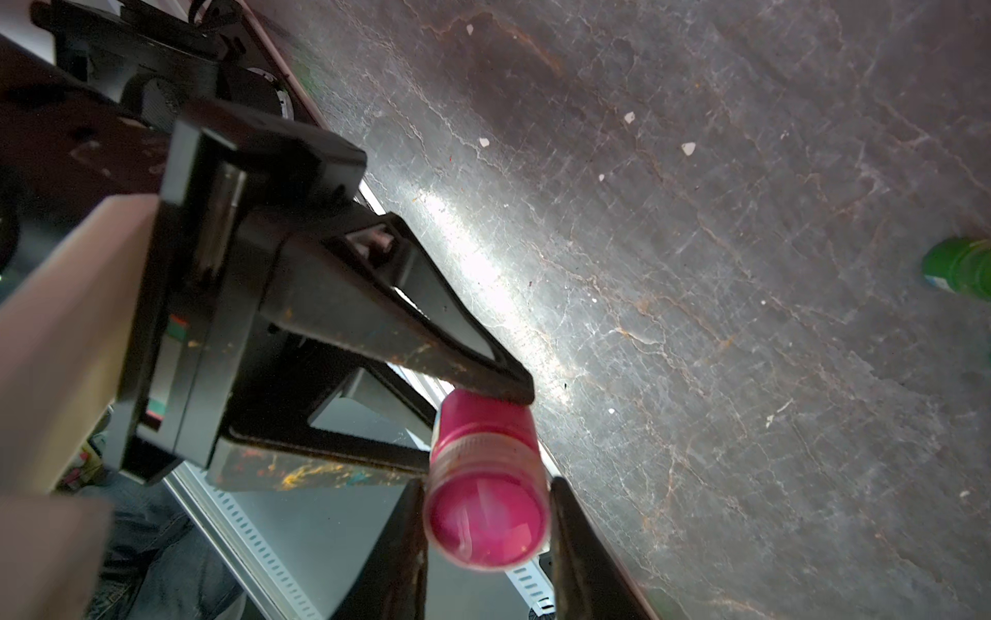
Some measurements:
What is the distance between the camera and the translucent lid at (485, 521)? Approximately 0.088 m.
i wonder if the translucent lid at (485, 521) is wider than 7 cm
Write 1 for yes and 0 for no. 0
